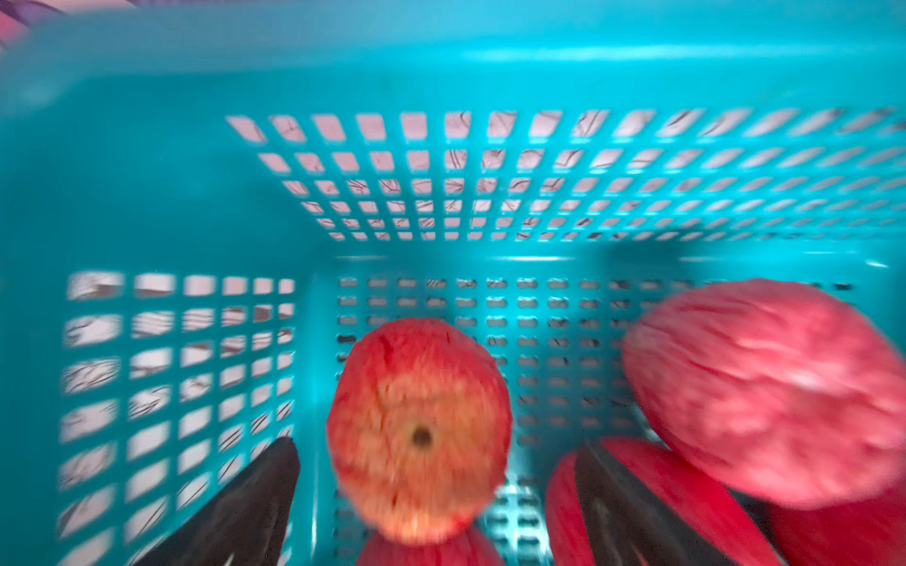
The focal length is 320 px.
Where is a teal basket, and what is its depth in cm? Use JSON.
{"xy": [278, 175], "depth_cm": 10.2}
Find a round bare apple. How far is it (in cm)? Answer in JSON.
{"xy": [420, 421], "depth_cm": 9.7}
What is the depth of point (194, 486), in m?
0.11
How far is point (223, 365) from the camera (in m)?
0.12
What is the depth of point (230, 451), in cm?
11.9
